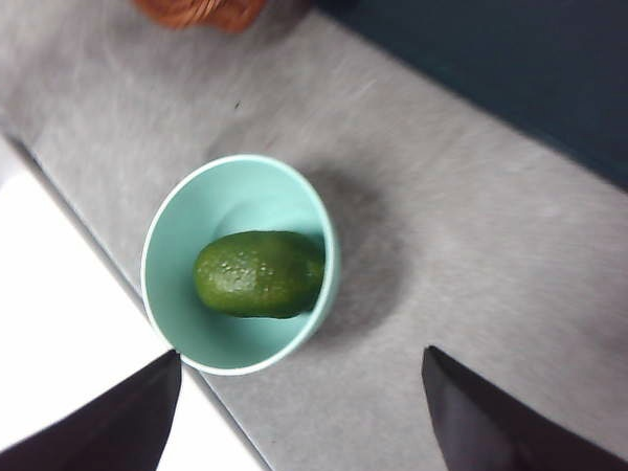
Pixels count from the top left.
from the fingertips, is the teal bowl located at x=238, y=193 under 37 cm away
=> yes
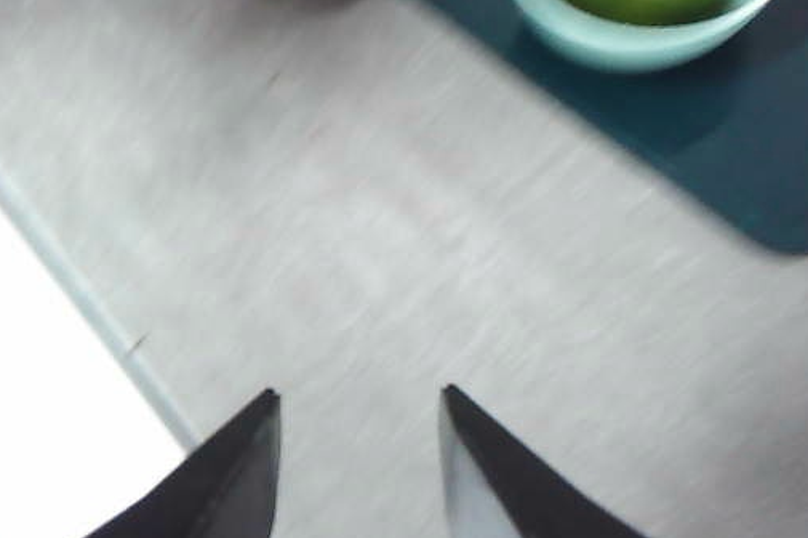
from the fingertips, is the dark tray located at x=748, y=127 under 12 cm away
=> no
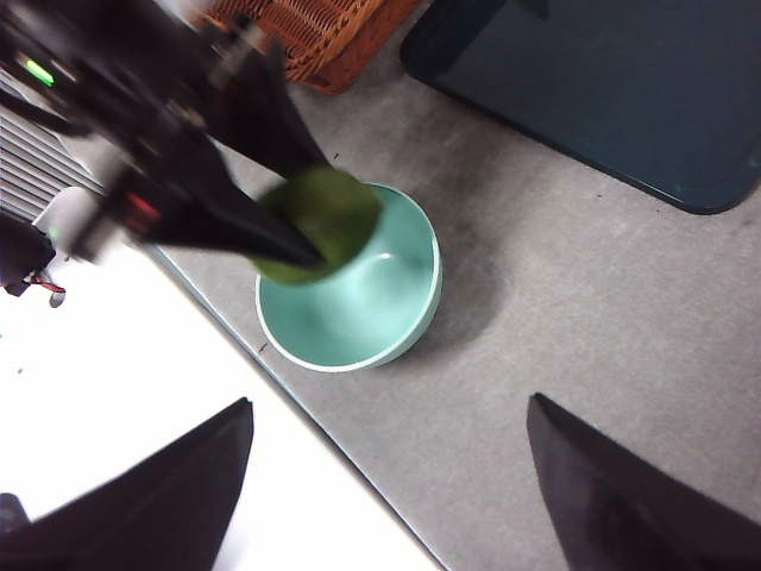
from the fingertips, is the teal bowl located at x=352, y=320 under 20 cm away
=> no
